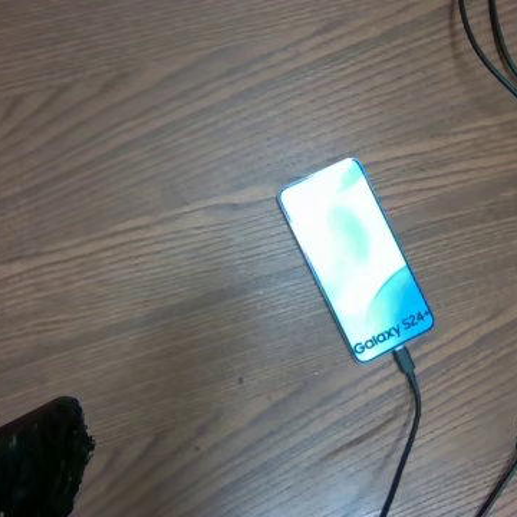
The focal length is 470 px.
**Question:** Would the phone make it through a 200mm-wide passage?
**Answer:** Yes.

**Question:** Give the true size of the phone along its longest axis. In mm, please.
**Answer:** 158mm.

